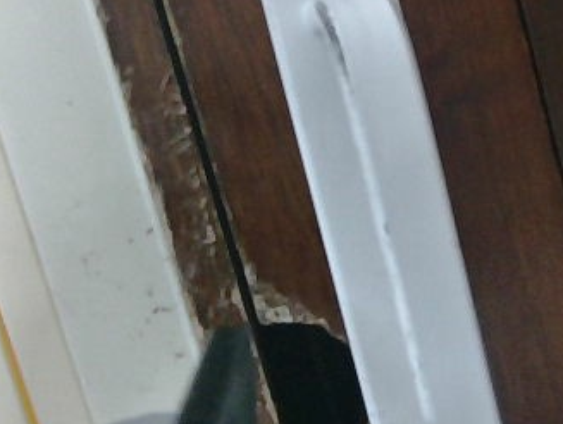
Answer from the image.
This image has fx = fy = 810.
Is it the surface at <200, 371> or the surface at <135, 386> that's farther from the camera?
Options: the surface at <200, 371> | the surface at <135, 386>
the surface at <135, 386>
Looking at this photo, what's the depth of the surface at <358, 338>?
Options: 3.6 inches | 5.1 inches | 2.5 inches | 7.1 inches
7.1 inches
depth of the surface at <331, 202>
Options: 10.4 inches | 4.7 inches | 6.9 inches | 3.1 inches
6.9 inches
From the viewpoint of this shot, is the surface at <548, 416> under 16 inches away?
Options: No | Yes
Yes
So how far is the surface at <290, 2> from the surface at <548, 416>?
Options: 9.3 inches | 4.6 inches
4.6 inches
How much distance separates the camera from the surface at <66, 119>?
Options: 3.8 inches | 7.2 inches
7.2 inches
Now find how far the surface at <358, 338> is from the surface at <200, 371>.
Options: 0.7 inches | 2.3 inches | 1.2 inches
2.3 inches
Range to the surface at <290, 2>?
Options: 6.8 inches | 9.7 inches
6.8 inches
